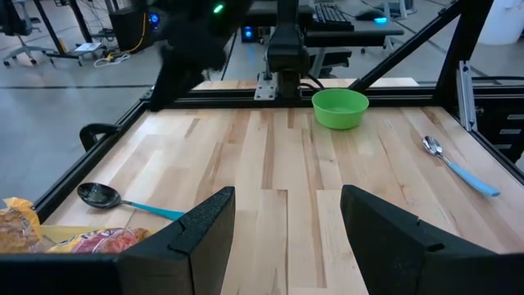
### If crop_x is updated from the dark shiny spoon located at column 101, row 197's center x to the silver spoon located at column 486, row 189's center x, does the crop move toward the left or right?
right

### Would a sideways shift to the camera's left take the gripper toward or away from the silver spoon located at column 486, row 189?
away from

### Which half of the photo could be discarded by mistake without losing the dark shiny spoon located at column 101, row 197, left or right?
right

